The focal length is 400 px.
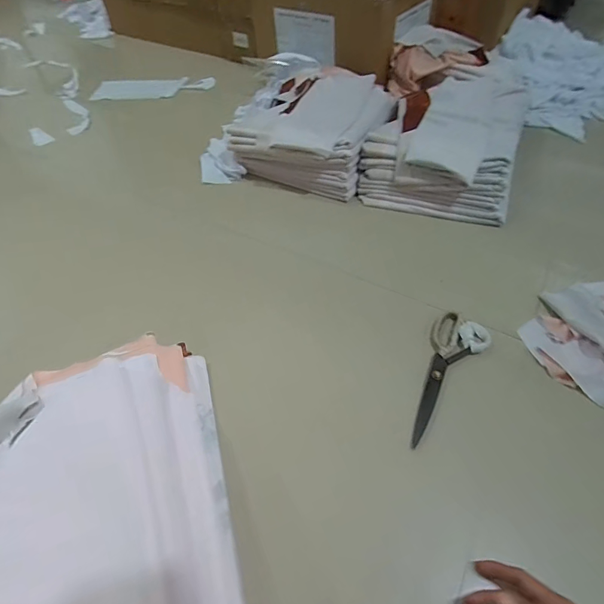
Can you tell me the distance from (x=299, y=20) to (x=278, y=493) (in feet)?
3.82

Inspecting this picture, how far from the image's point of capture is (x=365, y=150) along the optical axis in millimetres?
835

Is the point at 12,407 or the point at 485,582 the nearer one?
the point at 485,582

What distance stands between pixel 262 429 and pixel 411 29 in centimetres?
103.7

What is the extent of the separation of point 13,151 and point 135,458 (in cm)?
142.5

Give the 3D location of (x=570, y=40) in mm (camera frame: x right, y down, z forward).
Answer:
(705, -687, 1053)

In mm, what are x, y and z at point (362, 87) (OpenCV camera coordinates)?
(141, -500, 931)

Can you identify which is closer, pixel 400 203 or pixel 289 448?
pixel 289 448

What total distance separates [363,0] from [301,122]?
36.5 cm

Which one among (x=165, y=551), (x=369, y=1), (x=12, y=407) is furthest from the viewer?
(x=369, y=1)

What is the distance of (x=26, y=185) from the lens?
55.14 inches

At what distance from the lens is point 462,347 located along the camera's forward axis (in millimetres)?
627

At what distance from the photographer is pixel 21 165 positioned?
1384 millimetres

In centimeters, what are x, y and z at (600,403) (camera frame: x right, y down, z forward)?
(41.7, 14.2, 55.9)

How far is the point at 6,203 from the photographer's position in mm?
1371

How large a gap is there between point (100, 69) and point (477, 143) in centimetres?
162.3

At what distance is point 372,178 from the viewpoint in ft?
2.77

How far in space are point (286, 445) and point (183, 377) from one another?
199 millimetres

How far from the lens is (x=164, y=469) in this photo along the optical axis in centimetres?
42.8

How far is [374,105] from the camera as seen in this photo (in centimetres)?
89.3

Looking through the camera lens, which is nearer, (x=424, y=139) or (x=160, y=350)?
(x=160, y=350)

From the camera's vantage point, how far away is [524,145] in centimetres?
104.9

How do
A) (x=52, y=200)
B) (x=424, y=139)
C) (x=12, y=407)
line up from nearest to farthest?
(x=12, y=407)
(x=424, y=139)
(x=52, y=200)
